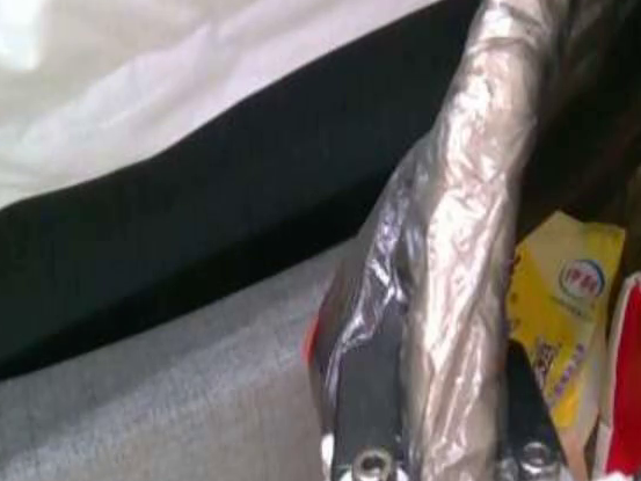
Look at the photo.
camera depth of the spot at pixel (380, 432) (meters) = 0.108
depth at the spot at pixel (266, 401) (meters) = 0.377
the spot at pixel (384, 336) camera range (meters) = 0.124
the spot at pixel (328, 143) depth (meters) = 0.344
